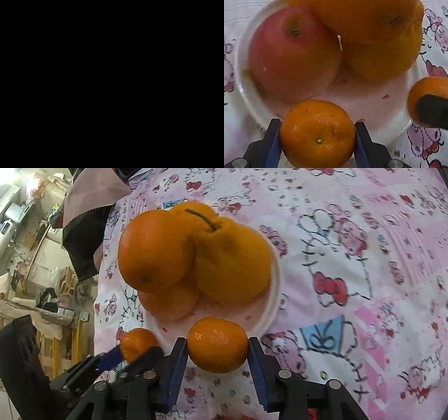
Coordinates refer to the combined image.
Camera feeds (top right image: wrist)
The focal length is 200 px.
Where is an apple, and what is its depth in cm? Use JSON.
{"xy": [295, 53], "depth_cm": 14.2}
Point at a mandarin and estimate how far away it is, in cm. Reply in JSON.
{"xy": [317, 137], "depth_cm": 9.7}
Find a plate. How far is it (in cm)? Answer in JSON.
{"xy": [251, 95], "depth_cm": 16.3}
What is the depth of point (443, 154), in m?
0.187
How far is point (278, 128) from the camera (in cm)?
10.7
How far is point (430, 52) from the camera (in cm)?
25.3
